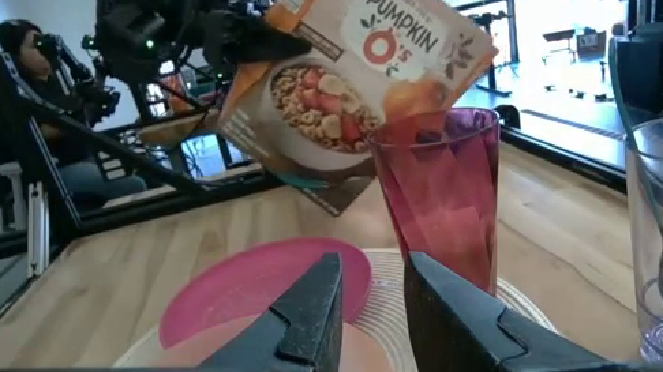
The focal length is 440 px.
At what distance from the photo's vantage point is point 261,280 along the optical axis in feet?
1.560

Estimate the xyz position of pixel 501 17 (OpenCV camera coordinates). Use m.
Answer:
(1.557, -1.546, 4.007)

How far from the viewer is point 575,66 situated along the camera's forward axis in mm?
3906

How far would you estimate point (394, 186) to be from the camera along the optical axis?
0.313 m

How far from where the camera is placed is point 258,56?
0.517 metres

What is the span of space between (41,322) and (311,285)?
0.585 metres

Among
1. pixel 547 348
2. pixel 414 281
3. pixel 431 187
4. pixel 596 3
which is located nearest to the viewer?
pixel 547 348

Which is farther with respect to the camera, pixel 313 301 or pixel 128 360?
pixel 128 360

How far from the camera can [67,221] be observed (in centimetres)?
78.6

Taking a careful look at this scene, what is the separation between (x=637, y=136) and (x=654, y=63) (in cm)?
369.9

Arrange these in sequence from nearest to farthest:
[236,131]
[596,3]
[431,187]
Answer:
[431,187]
[236,131]
[596,3]

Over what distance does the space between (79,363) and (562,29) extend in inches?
177.32

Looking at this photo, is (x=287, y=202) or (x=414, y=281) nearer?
(x=414, y=281)

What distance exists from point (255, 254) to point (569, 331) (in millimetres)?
326

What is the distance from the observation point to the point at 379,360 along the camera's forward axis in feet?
0.806

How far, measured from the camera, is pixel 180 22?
0.522 meters

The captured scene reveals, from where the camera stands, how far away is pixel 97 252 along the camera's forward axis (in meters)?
0.709

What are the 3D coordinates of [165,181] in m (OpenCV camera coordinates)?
(-0.302, -0.007, 0.810)

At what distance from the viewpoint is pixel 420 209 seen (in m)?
0.312

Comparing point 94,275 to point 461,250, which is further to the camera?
point 94,275

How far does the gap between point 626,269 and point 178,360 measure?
1.203ft

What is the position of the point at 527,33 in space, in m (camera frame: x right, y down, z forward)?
(1.818, -1.416, 4.049)

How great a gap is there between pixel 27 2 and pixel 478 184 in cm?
389.5
